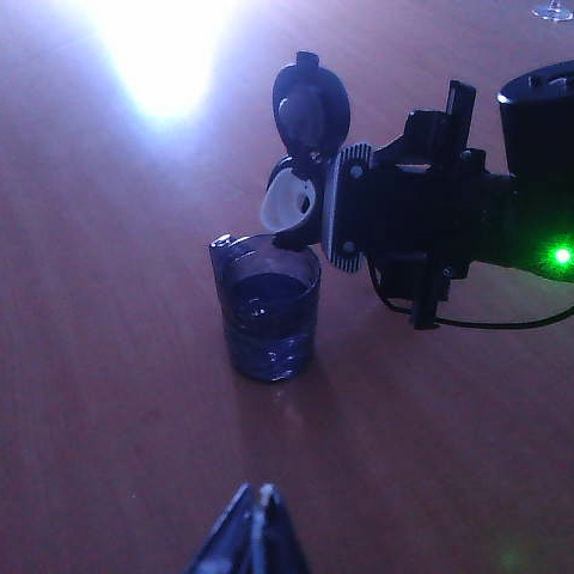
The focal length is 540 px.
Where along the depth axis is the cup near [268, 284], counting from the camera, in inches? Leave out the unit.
17.6
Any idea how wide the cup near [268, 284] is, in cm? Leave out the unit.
7.0
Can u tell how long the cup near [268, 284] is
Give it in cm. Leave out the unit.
11.9
